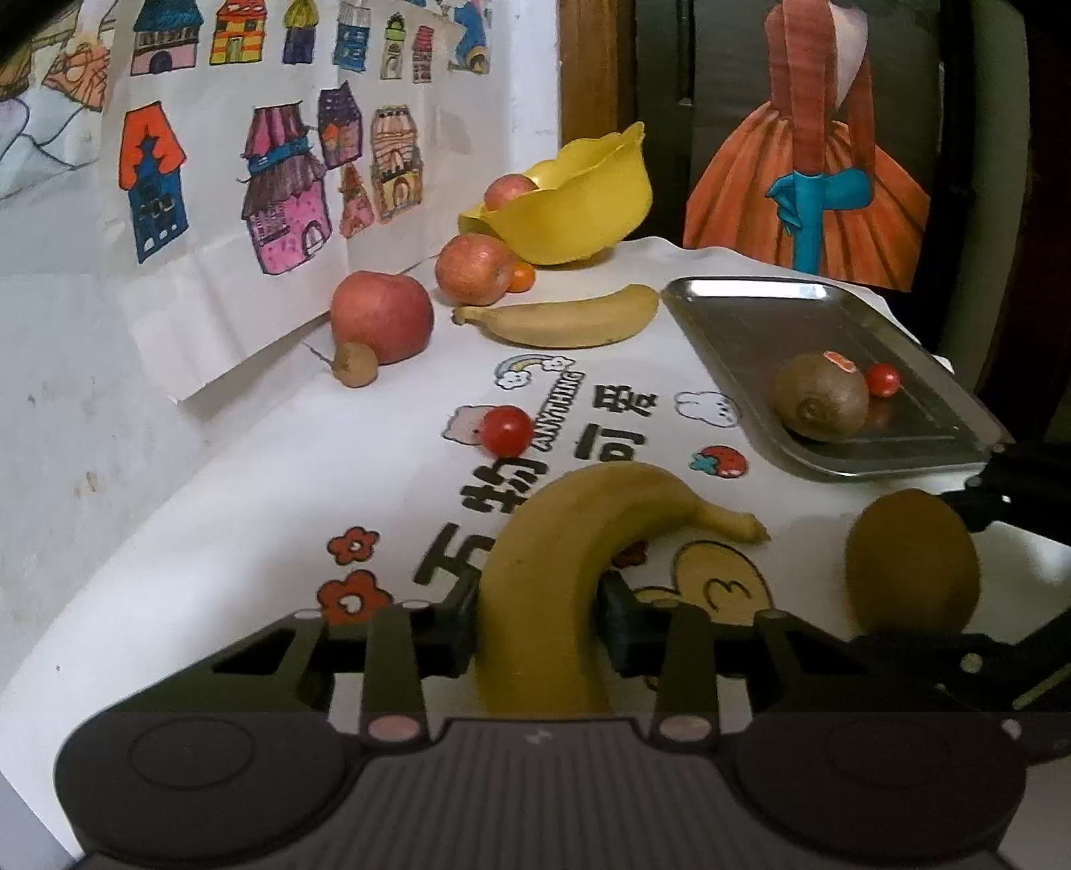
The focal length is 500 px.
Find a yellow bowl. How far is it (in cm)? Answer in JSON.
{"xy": [593, 195], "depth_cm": 41.4}
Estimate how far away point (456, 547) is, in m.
0.193
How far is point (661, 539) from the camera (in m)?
0.195
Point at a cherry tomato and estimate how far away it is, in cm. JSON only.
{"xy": [507, 430], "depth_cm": 22.6}
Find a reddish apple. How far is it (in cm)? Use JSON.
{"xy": [385, 312], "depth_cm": 29.6}
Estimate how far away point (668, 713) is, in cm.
6.3
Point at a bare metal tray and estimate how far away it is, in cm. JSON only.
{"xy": [745, 327], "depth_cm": 37.5}
